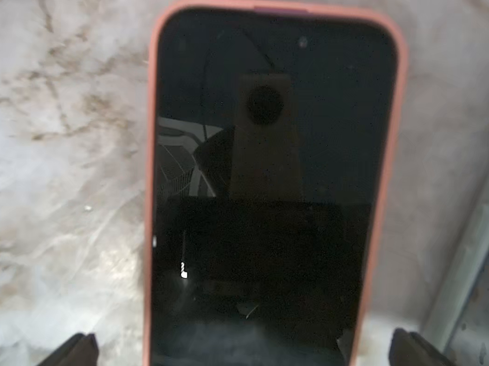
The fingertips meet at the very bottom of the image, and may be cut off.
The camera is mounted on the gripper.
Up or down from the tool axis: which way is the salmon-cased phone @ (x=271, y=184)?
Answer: up
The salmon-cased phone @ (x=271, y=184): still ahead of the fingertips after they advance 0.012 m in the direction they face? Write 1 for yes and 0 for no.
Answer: 1
